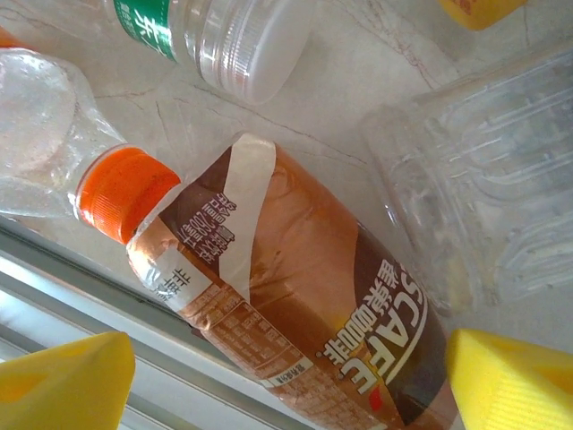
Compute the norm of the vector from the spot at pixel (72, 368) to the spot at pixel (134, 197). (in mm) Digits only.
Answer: 52
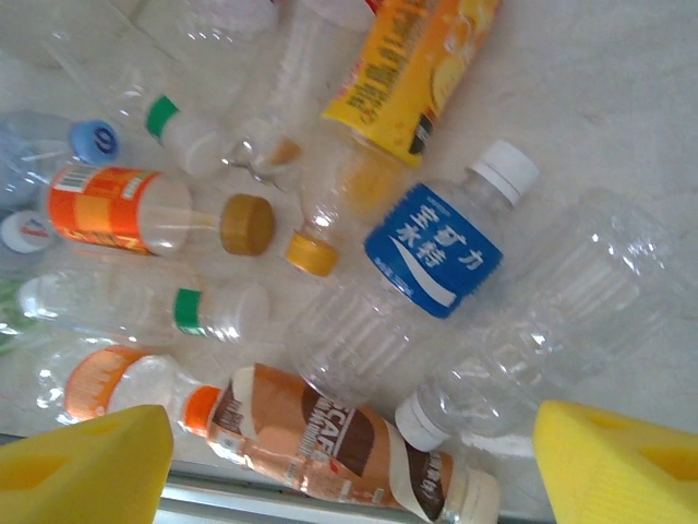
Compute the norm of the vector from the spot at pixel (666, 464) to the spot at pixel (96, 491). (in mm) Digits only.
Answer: 92
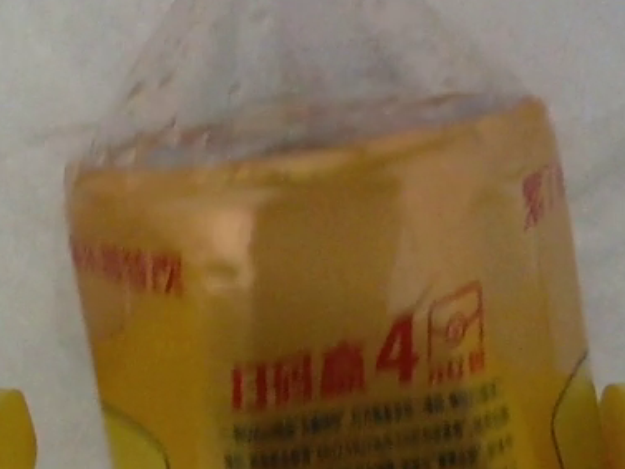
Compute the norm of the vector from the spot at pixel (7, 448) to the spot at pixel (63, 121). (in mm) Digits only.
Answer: 58
